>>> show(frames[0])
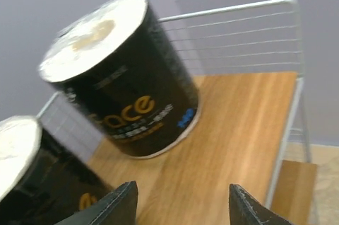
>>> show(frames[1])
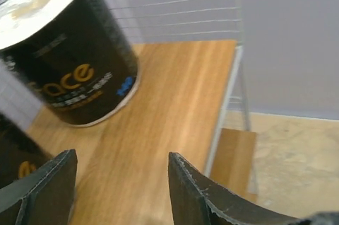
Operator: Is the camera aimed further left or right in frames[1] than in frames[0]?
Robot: right
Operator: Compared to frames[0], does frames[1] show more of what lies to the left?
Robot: no
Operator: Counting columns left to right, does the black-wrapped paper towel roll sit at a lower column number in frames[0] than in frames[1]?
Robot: no
